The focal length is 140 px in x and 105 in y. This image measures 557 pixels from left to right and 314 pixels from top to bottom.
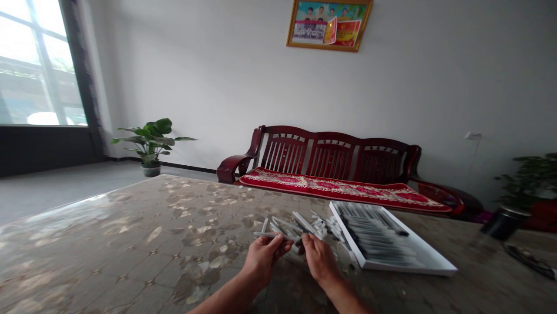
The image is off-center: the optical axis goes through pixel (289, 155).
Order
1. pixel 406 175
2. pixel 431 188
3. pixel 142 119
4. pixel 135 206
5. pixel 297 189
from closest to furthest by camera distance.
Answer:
1. pixel 135 206
2. pixel 297 189
3. pixel 431 188
4. pixel 406 175
5. pixel 142 119

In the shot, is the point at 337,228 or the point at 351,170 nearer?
the point at 337,228

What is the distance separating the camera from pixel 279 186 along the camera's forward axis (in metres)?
1.008

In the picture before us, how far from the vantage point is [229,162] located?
98.3 centimetres

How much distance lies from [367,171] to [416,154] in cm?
53.8

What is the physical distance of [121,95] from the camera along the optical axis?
5.150 feet

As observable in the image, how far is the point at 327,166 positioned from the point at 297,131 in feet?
1.980

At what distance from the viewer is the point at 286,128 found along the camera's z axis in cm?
145.4

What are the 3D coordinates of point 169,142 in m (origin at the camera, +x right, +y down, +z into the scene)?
(-1.196, -0.171, 1.372)

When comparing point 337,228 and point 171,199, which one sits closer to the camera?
point 337,228

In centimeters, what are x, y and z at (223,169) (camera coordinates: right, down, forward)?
(-46.7, 13.2, 96.9)

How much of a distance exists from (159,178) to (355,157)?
1581mm

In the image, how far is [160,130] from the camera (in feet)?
5.007

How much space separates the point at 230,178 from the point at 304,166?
767 millimetres

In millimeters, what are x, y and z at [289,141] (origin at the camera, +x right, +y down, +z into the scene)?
(3, -202, 1491)

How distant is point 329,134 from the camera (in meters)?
1.460

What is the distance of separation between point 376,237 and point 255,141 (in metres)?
1.318

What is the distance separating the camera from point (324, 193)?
0.985m

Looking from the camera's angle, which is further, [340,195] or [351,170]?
[351,170]

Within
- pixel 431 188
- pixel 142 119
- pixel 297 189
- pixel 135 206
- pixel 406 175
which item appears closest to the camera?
pixel 135 206

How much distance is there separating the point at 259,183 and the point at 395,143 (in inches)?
59.34

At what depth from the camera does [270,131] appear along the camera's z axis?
1.464 metres

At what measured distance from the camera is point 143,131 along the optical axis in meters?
1.382
